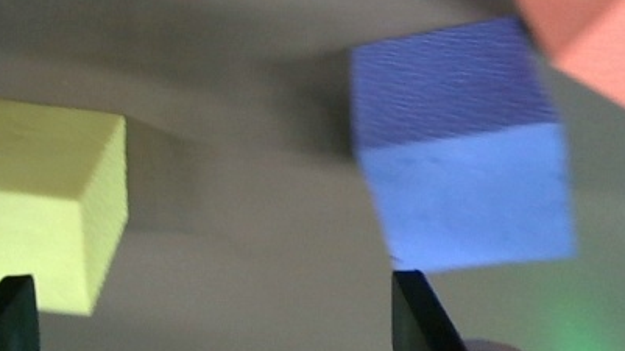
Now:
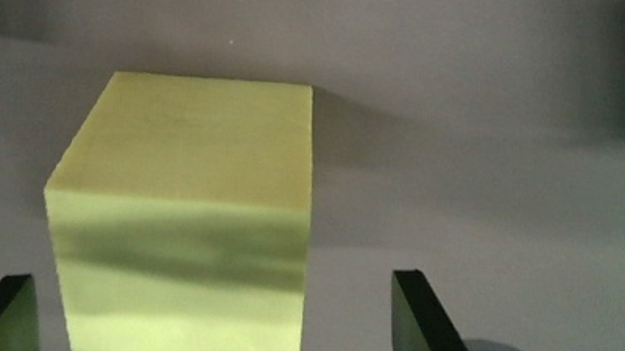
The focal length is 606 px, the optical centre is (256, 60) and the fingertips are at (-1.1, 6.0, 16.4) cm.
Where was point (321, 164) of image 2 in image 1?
[136, 171]
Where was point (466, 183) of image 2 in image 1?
[236, 188]
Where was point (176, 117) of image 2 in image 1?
[17, 134]
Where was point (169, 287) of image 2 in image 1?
out of view
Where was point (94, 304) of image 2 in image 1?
out of view
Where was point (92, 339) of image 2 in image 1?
out of view
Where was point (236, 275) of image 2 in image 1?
[42, 243]
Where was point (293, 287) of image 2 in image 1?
[80, 254]
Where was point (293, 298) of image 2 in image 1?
[81, 261]
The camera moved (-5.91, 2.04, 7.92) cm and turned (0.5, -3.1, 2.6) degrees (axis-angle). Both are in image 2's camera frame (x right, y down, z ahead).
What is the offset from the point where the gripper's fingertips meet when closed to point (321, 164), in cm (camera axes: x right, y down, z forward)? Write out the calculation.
Same point in image 1: (136, 171)
Lens distortion: small
Corrected for the turn = (136, 171) rotated by (-0.5, 3.1, -2.6) degrees = (175, 180)
Disparity in x = 175 - 321 = -146 px
Pixels from centre = 175 - 256 = -81 px
Depth = (focal length * move right - pixels from centre * move ahead) / disparity = (606 * (-5.91) - (-81) * 7.92) / (-146) = (-3581.46 - (-641.52)) / (-146) = -2939.94 / (-146) = 20.1 cm
Right of the camera = (x - centre x) * depth / focal length = (321 - 256) * 20.1 / 606 = 2.2 cm
Down from the camera = (y - centre y) * depth / focal length = (164 - 60) * 20.1 / 606 = 3.4 cm
Offset = (right, down, depth) - fingertips = (2.2, 3.4, 20.1) - (-1.1, 6.0, 16.4) = (3.3, -2.6, 3.7) cm
Between the fingers? no
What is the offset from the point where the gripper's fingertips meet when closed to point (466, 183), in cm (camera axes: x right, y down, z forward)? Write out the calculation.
Same point in image 1: (236, 188)
Lens distortion: small
Corrected for the turn = (236, 188) rotated by (-0.5, 3.1, -2.6) degrees = (275, 194)
Disparity in x = 275 - 466 = -191 px
Pixels from centre = 275 - 256 = 19 px
Depth = (focal length * move right - pixels from centre * move ahead) / disparity = (606 * (-5.91) - 19 * 7.92) / (-191) = (-3581.46 - 150.48) / (-191) = -3731.94 / (-191) = 19.5 cm
Right of the camera = (x - centre x) * depth / focal length = (466 - 256) * 19.5 / 606 = 6.8 cm
Down from the camera = (y - centre y) * depth / focal length = (183 - 60) * 19.5 / 606 = 4.0 cm
Offset = (right, down, depth) - fingertips = (6.8, 4.0, 19.5) - (-1.1, 6.0, 16.4) = (7.9, -2.0, 3.1) cm
Between the fingers? no
